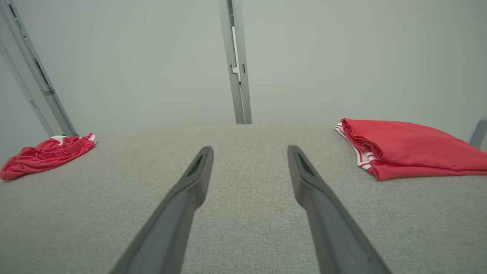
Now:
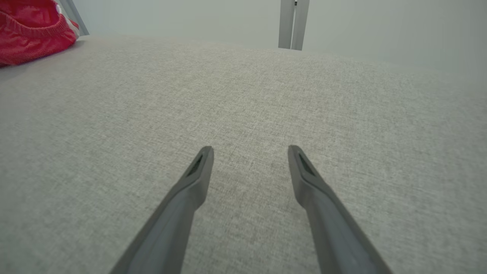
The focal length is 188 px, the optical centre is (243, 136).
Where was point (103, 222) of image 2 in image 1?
hidden
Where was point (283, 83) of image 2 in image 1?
[244, 142]
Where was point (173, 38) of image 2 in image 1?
[174, 128]
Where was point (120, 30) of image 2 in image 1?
[107, 124]
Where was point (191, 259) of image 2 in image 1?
[228, 197]
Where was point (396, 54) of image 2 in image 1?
[307, 114]
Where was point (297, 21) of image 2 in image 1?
[244, 104]
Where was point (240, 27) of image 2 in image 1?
[208, 112]
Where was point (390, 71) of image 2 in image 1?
[289, 128]
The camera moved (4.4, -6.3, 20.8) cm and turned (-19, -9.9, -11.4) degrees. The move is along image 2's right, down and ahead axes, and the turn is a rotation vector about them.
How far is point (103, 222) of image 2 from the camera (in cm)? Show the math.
Match in image 1: hidden, so can't triangulate
Depth ≈ 9.9 cm
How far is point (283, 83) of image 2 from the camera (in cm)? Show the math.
Match in image 1: (244, 142)
Lens distortion: small
With the camera's turn undone = (244, 142) rotated by (19, 9.9, 11.4) degrees = (283, 81)
Parallax in y = 81 − 83 = -2 px, too small to triangulate
Depth ≈ 18.7 cm
